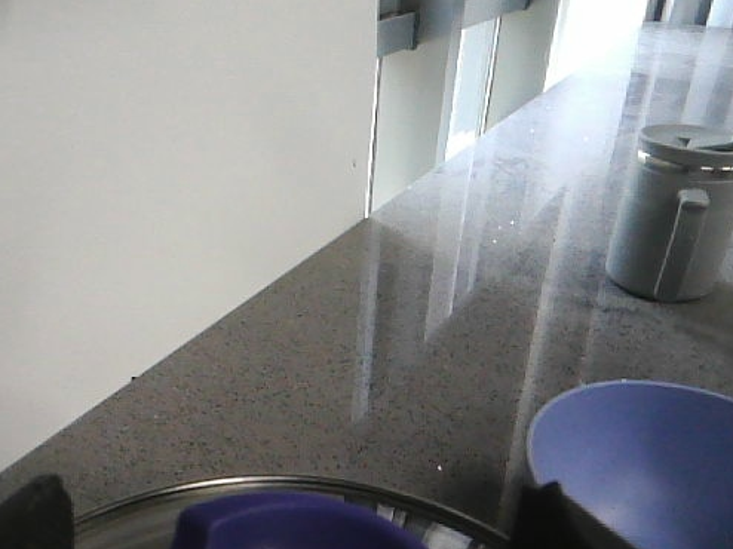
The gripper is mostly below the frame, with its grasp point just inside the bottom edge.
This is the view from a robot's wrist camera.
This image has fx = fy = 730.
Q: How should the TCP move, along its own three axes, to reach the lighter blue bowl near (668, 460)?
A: Right: 20.2 cm, down: 13.5 cm, forward: 24.4 cm
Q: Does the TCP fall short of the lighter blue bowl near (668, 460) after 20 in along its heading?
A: No
